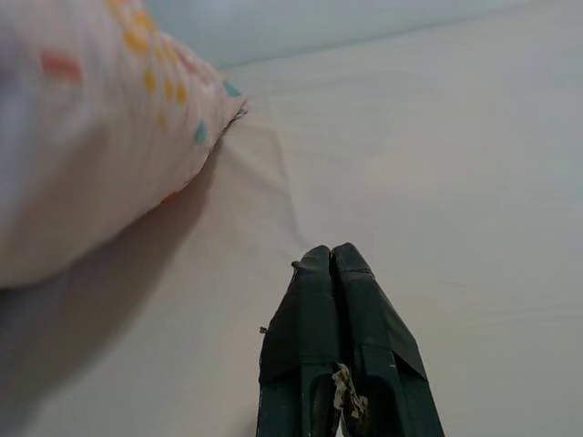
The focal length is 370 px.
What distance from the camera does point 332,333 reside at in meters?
0.068

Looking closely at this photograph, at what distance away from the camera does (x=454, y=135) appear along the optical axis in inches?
15.75

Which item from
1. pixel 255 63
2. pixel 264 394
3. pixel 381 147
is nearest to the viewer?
pixel 264 394

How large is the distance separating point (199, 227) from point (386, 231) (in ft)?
0.588

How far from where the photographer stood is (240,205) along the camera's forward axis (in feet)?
1.231

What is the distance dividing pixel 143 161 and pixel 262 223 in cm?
11.7

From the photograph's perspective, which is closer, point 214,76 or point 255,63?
point 214,76

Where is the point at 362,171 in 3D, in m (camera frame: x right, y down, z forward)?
(0.073, -0.044, 0.379)

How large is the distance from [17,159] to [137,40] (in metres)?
0.139

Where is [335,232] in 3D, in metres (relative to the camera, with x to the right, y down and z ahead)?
(0.038, 0.015, 0.311)

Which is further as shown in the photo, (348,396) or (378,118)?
(378,118)

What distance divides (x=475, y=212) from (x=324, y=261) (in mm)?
250

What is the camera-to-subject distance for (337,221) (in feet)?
1.057

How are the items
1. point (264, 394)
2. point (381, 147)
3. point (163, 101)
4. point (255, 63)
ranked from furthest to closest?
point (255, 63), point (381, 147), point (163, 101), point (264, 394)

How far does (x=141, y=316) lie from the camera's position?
0.962ft

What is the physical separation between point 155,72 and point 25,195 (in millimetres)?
148

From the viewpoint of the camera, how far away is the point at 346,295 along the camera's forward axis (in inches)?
3.03

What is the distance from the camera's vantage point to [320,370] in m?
0.062

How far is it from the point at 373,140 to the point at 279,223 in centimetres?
16.6

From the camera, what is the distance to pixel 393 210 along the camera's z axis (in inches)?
12.51

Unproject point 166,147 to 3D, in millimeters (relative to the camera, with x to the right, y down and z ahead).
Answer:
(-106, -57, 316)

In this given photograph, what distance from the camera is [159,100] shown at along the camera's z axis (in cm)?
29.6

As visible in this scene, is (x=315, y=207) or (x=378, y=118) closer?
(x=315, y=207)
